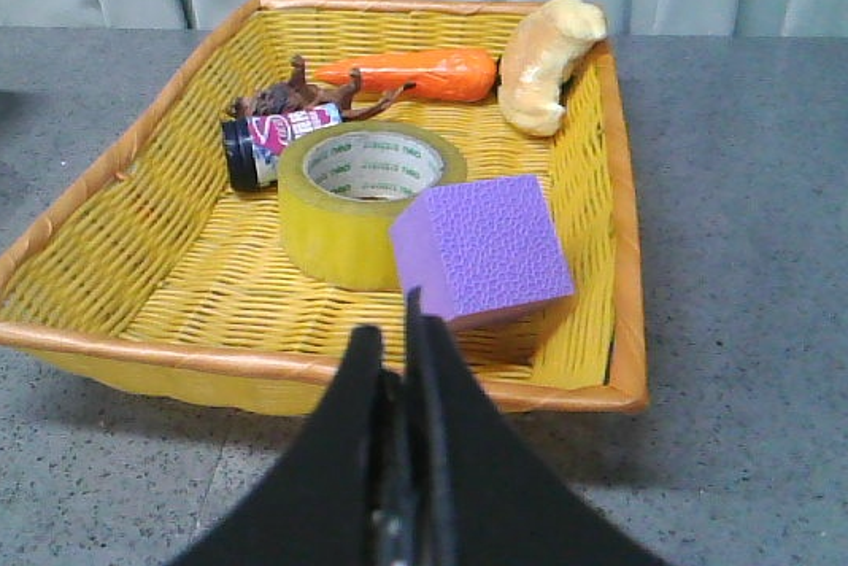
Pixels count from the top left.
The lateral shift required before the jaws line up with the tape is 2.3 centimetres to the left.
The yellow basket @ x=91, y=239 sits 33.7 centimetres from the gripper's fingertips.
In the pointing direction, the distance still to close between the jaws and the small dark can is 37.5 centimetres.
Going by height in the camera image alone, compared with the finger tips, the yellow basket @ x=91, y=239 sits higher.
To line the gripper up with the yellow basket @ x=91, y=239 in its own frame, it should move 16.0 centimetres to the left and 11.0 centimetres down.
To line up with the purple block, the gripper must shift right.
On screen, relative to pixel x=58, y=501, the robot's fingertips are higher.
